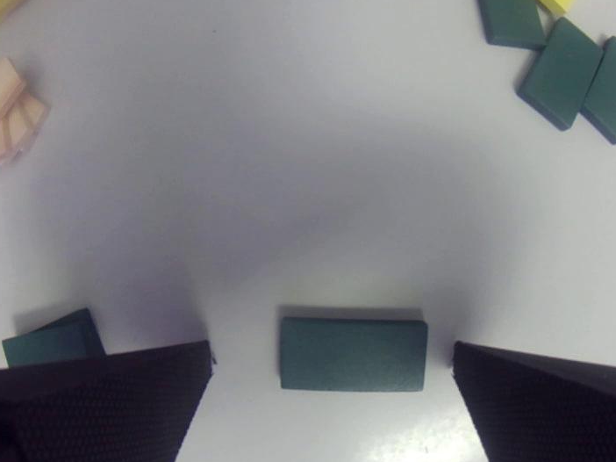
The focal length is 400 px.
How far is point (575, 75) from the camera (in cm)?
11.3
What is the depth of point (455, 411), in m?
0.12
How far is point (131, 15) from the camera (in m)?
0.12
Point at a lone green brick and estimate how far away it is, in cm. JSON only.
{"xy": [353, 354], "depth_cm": 11.3}
